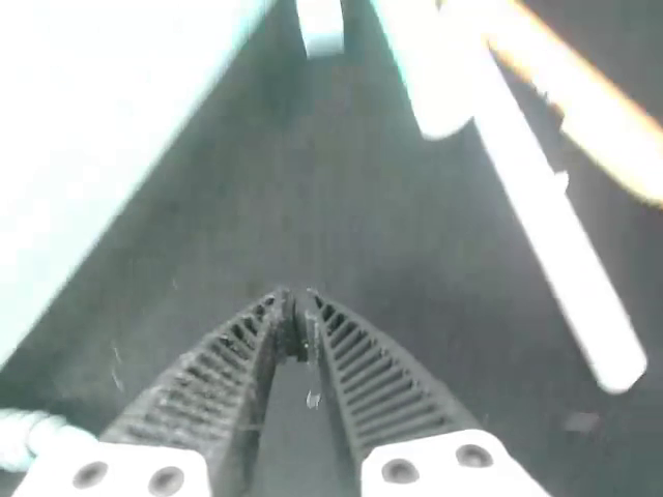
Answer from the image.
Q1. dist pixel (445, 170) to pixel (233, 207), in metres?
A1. about 0.085 m

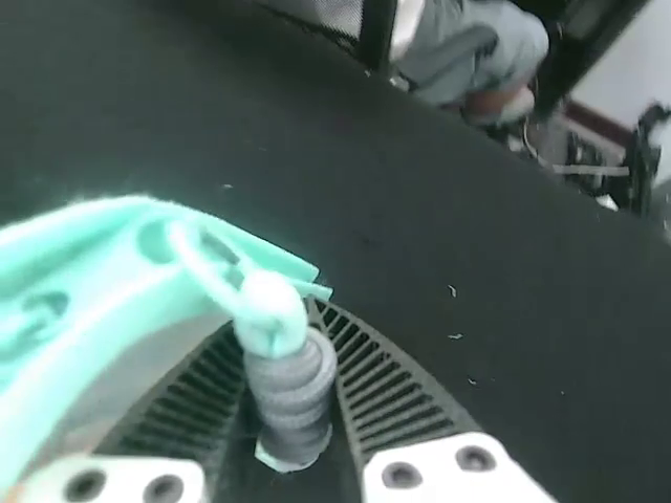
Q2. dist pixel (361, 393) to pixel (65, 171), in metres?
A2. about 0.300 m

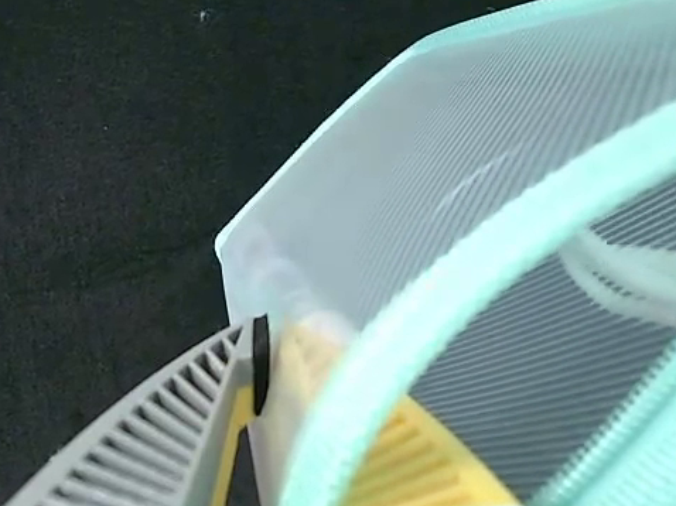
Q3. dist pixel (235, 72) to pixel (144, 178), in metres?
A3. about 0.054 m

